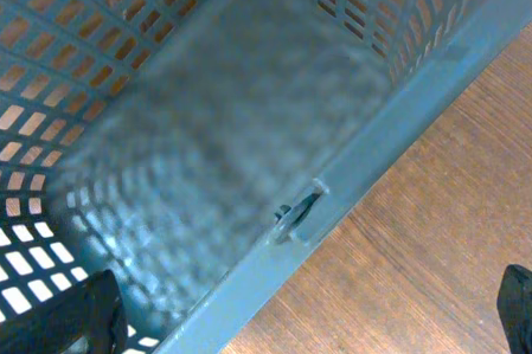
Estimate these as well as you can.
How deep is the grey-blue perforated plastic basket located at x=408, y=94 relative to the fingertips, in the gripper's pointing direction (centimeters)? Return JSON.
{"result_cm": 6.4}
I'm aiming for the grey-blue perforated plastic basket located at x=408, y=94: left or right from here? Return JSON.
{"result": "right"}
